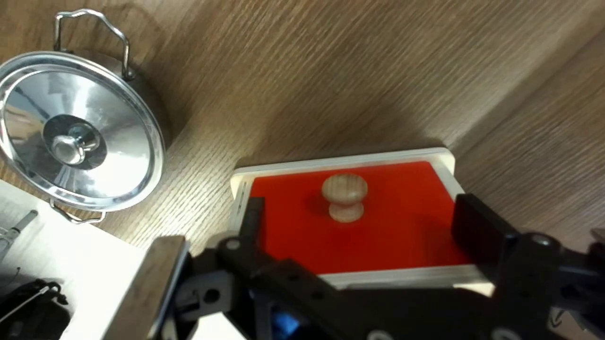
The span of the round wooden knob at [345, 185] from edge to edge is 24 millimeters.
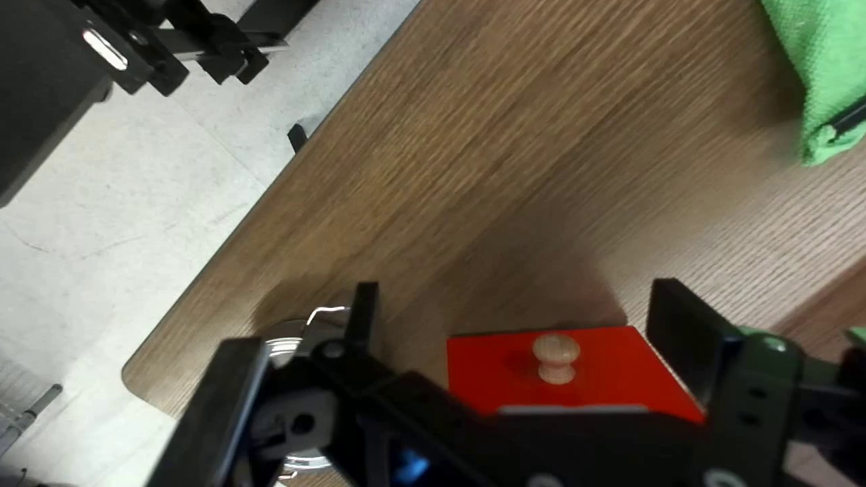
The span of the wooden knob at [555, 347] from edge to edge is 22 millimeters.
